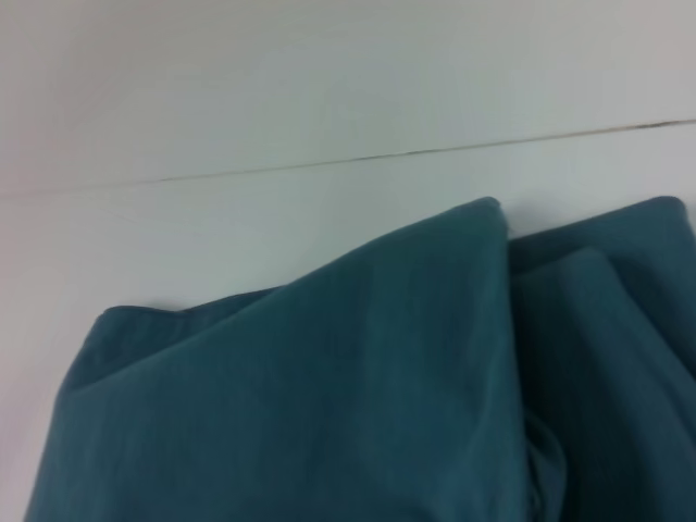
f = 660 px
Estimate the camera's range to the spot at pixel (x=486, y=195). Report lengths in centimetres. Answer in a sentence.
In this image, the depth of the spot at pixel (x=486, y=195) is roughly 30.5 cm.

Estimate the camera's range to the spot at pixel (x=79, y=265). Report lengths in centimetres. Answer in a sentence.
In this image, the depth of the spot at pixel (x=79, y=265) is roughly 41.4 cm.

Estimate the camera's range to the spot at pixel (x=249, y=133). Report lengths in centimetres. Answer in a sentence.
In this image, the depth of the spot at pixel (x=249, y=133) is roughly 41.4 cm.

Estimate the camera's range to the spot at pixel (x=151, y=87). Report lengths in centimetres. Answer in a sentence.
In this image, the depth of the spot at pixel (x=151, y=87) is roughly 50.0 cm.

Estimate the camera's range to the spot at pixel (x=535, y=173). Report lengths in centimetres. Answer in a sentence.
In this image, the depth of the spot at pixel (x=535, y=173) is roughly 30.0 cm.

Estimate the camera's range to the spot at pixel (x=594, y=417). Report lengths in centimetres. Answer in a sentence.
In this image, the depth of the spot at pixel (x=594, y=417) is roughly 22.8 cm.

